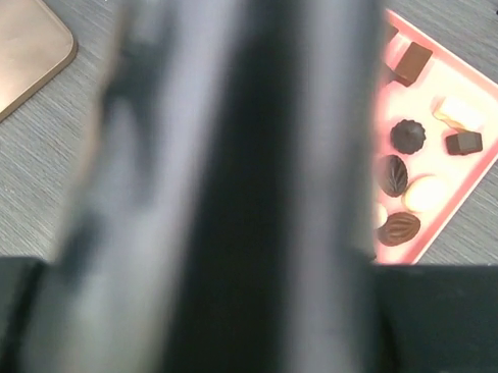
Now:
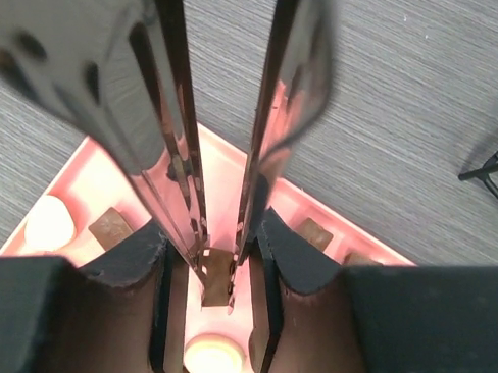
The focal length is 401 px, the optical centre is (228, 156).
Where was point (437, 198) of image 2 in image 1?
[478, 24]
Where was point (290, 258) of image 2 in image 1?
on the gripper
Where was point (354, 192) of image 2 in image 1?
[415, 14]
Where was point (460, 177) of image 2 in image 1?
out of view
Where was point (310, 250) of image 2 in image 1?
on the gripper
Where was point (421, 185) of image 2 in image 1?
[467, 15]
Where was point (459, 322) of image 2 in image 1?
on the gripper
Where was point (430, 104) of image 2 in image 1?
out of view
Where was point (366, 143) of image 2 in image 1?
out of view
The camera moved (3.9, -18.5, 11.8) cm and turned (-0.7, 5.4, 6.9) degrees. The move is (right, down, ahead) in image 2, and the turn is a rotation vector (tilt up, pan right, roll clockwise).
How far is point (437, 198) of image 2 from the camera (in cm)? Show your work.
Same point in image 1: (478, 24)
Lens distortion: small
Corrected for the turn = (478, 24) rotated by (0.7, -5.4, -6.9) degrees = (413, 0)
Disparity in y = 0 - 198 = -198 px
Pixels from centre = 0 - 156 = -156 px
Depth = (focal length * move down - pixels from centre * move ahead) / disparity = (401 * (-18.5) - (-156) * 11.8) / (-198) = (-7418.5 - (-1840.8)) / (-198) = -5577.7 / (-198) = 28.2 cm
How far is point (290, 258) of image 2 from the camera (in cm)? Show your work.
Same point in image 1: it moves with the camera, so can't triangulate
Estimated depth ~ 8.6 cm
